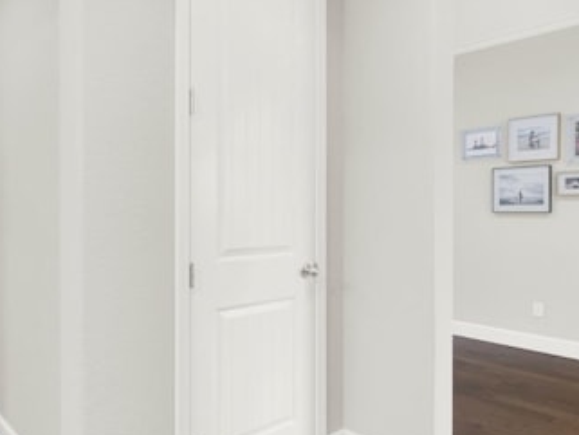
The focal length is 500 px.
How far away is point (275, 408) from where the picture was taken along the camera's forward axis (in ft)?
7.11

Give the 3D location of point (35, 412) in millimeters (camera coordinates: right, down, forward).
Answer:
(-1112, 848, 2053)

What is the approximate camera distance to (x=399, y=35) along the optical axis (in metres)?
2.27

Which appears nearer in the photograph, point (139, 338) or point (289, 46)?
point (139, 338)

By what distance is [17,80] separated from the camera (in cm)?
219

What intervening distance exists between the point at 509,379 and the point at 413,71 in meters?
2.52

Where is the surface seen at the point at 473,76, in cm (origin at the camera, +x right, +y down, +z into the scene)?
(166, -131, 490)

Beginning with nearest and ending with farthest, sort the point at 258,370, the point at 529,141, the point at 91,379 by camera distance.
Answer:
1. the point at 91,379
2. the point at 258,370
3. the point at 529,141

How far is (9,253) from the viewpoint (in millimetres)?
2269

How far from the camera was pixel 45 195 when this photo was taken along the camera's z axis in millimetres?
1940

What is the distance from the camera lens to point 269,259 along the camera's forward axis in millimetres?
2129

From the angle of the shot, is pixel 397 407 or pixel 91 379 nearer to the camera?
pixel 91 379

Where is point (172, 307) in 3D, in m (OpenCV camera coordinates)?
(-0.43, 0.32, 1.75)

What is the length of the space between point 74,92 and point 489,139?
413 centimetres

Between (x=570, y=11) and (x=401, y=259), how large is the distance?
299cm

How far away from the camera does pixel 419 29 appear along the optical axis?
2.21m

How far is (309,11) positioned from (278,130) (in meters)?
0.60

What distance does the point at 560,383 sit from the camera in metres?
3.74

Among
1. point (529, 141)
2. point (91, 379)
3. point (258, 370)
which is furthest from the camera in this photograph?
point (529, 141)

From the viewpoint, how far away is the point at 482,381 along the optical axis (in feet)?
12.1

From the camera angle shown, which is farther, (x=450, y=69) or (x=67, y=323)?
(x=450, y=69)

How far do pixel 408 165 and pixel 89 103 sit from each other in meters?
1.37

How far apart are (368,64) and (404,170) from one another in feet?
1.75
